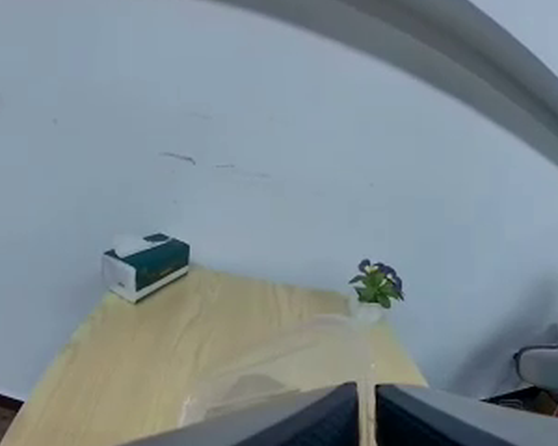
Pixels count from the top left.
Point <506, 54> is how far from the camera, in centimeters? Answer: 50.9
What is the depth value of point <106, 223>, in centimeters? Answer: 64.5
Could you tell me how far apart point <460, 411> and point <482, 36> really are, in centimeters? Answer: 79.5
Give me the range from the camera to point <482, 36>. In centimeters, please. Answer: 49.6
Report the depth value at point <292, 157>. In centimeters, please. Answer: 64.4
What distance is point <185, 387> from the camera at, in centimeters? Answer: 35.4
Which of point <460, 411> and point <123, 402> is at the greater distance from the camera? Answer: point <123, 402>
